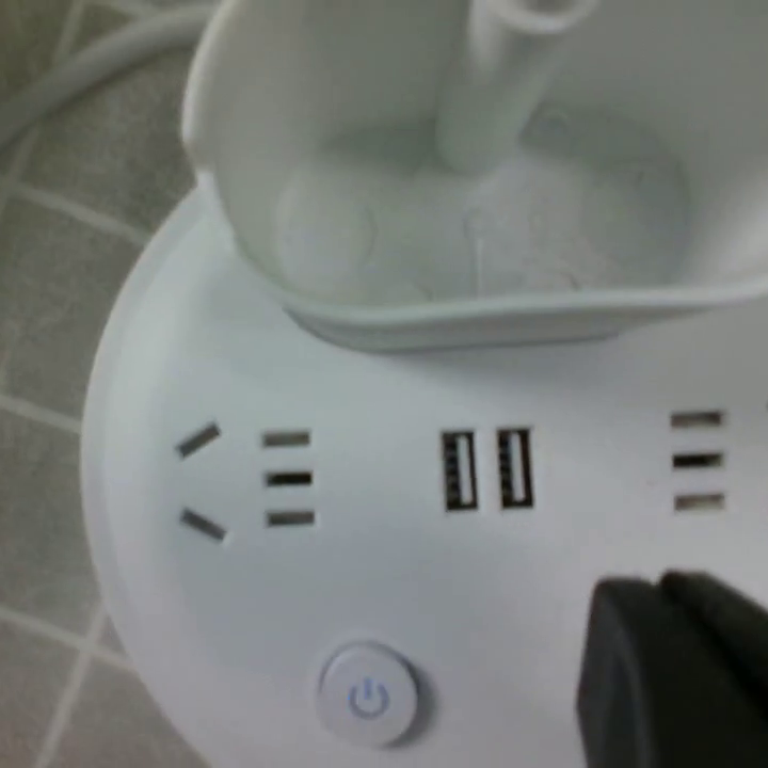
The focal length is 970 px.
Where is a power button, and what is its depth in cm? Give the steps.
Pixel: (369, 694)
Edge pixels: (319, 694), (417, 694)
Apparent size = 417 − 319 = 98 px
Actual size ≈ 1.5 cm
Depth = focal length × actual size ÷ apparent size = 970 × 1.5 ÷ 98 = 14.8 cm
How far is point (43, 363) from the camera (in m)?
0.180
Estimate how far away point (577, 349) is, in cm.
14.9
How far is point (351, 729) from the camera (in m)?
0.152
